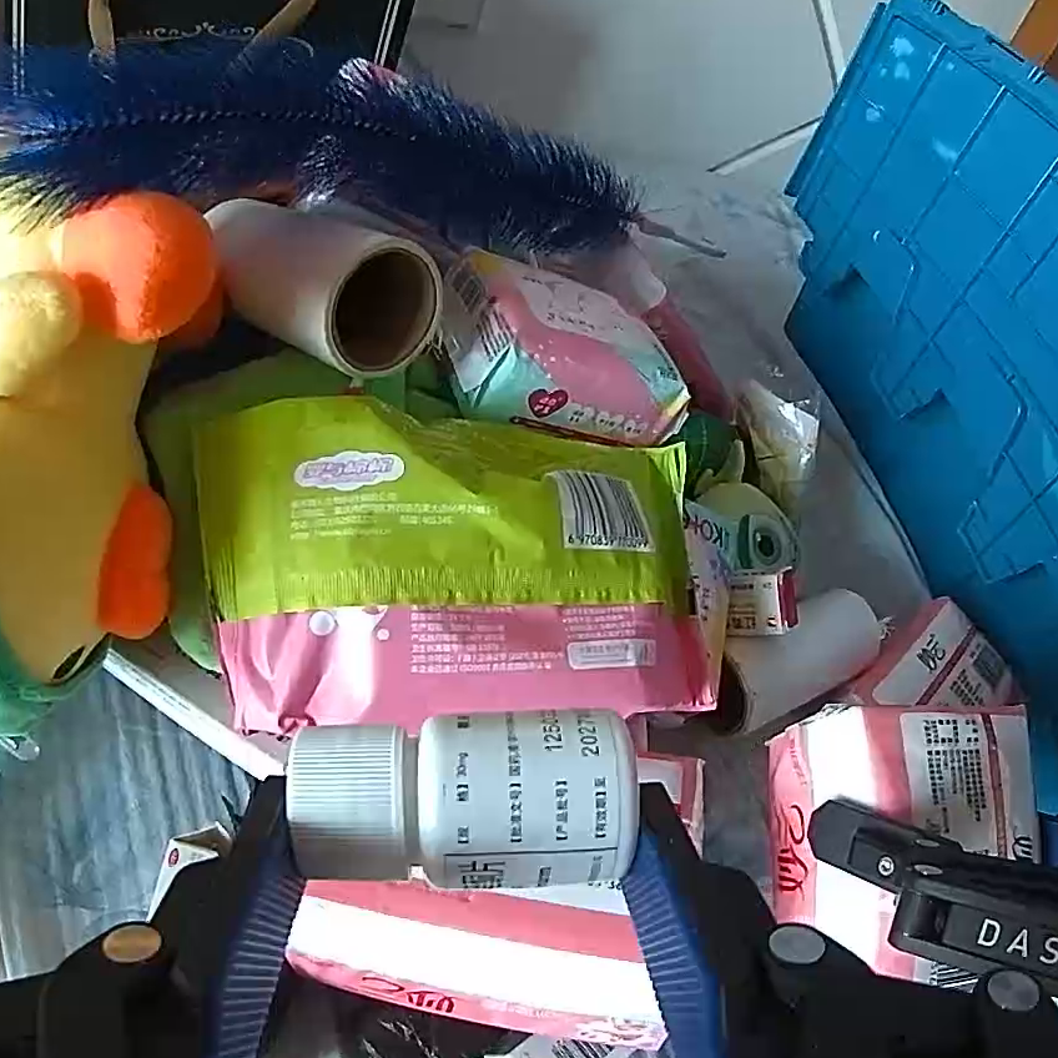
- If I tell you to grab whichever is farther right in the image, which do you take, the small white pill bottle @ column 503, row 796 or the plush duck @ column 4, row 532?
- the small white pill bottle
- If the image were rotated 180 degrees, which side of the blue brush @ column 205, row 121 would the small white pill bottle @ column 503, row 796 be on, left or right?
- left
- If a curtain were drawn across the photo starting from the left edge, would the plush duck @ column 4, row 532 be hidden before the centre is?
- yes
